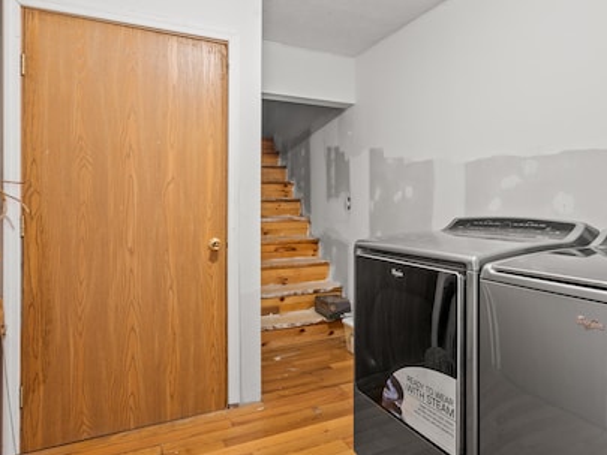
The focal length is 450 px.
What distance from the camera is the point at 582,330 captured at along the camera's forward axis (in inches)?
39.1

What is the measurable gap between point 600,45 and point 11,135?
2.47m

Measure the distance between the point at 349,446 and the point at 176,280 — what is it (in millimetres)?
1150

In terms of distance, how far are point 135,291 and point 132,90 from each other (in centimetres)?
97

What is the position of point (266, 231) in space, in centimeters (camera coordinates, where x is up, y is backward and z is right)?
(-3, -428, -34)

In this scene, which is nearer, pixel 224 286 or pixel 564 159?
pixel 564 159

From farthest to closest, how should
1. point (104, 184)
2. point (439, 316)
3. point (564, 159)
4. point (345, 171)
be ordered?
point (345, 171) → point (104, 184) → point (564, 159) → point (439, 316)

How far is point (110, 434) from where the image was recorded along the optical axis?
2.26m

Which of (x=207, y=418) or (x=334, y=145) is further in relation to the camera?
(x=334, y=145)

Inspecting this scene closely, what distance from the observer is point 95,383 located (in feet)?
7.30

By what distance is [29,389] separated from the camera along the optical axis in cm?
213

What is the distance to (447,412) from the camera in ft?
4.61

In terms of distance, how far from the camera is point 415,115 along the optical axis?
110 inches

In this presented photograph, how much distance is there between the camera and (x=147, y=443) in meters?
2.18

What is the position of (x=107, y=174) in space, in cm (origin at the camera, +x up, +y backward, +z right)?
(25, -219, -91)

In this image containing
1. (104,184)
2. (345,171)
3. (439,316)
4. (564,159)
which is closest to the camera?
(439,316)

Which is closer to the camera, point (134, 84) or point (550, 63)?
point (550, 63)

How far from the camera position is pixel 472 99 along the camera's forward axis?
2326mm

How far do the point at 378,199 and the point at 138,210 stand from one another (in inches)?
66.6

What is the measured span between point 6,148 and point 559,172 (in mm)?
2389

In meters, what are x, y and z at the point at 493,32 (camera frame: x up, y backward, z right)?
(1.01, -2.17, 0.98)

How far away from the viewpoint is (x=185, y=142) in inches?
90.6

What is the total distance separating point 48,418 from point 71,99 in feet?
4.74
